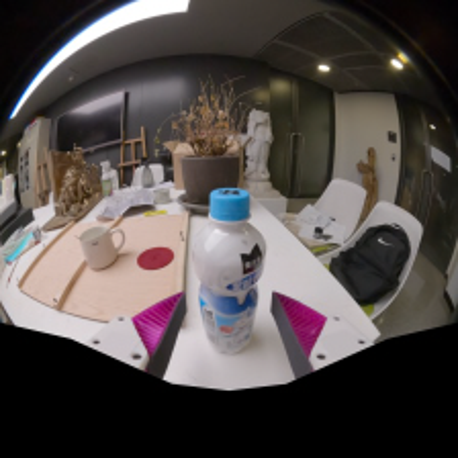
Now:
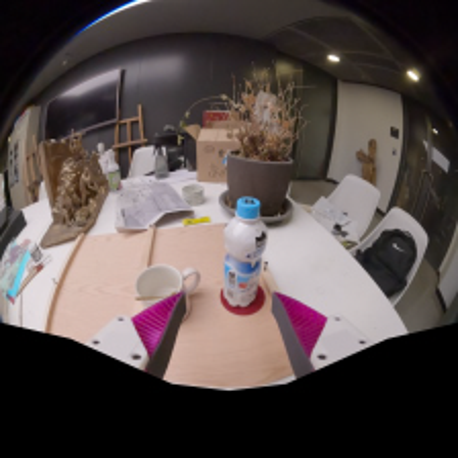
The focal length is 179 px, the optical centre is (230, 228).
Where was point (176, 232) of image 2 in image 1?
[136, 220]
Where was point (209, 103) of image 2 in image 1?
hidden
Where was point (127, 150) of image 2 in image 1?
[132, 168]
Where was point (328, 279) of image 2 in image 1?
hidden
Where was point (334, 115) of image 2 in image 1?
[333, 129]
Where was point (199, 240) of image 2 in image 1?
[148, 224]
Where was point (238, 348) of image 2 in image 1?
[128, 291]
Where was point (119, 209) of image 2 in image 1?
[104, 207]
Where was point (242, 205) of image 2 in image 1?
moved
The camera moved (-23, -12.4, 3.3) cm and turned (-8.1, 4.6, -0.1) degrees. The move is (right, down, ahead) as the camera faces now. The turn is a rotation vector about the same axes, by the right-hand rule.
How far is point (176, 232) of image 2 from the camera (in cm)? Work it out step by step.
Match in image 1: (136, 220)
Lens distortion: too large to triangulate
Depth ≈ 52.2 cm
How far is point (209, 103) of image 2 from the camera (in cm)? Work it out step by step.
Match in image 1: hidden, so can't triangulate
Depth ≈ 202.0 cm
